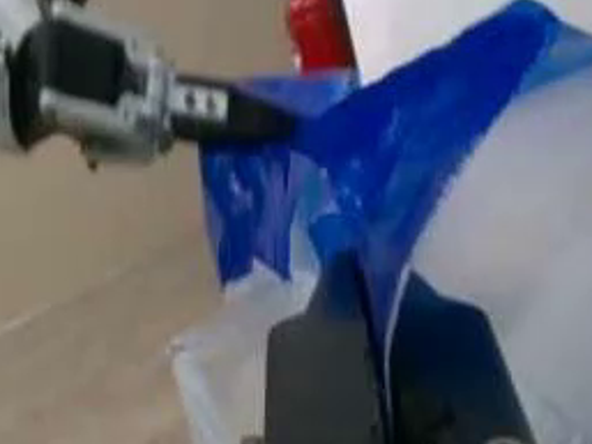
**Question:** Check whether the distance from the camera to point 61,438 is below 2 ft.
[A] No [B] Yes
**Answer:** [A]

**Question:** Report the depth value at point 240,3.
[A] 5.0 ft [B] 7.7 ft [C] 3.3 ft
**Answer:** [B]

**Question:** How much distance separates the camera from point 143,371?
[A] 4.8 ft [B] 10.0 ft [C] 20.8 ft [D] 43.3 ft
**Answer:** [A]

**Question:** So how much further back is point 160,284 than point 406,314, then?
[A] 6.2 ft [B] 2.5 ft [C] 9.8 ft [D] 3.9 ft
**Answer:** [A]

